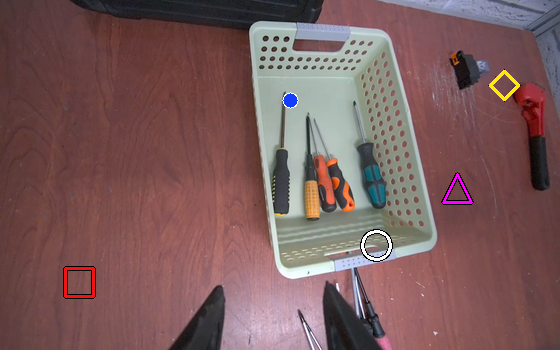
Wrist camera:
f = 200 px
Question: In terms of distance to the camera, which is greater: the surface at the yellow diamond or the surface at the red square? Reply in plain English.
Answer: That's the surface at the yellow diamond.

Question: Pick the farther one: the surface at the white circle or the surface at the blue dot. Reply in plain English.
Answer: Probably the surface at the blue dot.

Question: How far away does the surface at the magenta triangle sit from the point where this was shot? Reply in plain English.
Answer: I'd say 36.5 cm.

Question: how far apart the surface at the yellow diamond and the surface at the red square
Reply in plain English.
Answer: 83.4 cm

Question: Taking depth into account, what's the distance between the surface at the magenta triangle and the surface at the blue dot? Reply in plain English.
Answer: ~34.4 cm

